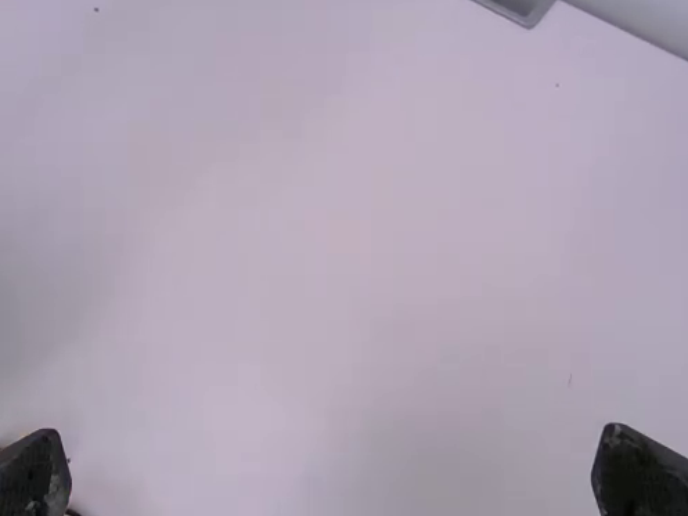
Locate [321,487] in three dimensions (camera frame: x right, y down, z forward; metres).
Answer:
(-0.011, 0.115, 0.270)

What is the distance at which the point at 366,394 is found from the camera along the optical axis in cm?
28.3

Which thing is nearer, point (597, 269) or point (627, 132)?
point (597, 269)

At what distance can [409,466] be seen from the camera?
0.887 ft

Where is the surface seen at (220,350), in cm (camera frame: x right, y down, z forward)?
(-6.8, 5.1, 29.6)

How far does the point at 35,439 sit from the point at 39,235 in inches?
11.04

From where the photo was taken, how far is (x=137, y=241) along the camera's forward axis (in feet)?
1.051

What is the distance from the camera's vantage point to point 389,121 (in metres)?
0.335

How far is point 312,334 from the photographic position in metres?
0.295

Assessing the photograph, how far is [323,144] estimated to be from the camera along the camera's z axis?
33.3 cm

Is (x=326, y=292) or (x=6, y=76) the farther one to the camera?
(x=6, y=76)

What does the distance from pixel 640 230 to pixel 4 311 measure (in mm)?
366

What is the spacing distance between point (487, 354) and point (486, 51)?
193 mm

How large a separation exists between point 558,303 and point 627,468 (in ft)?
0.713

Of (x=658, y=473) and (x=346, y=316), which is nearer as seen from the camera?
(x=658, y=473)

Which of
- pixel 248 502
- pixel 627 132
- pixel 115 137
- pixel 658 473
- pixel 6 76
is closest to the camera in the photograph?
pixel 658 473

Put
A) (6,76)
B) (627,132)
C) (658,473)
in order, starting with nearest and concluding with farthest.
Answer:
(658,473), (627,132), (6,76)

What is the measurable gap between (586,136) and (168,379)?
0.909ft

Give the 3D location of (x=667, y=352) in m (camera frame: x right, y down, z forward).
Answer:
(0.165, 0.048, 0.279)

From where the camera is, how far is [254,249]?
0.313 meters

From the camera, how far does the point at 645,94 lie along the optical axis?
1.078 ft

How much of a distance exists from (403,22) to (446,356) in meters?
0.220

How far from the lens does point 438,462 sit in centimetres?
27.0
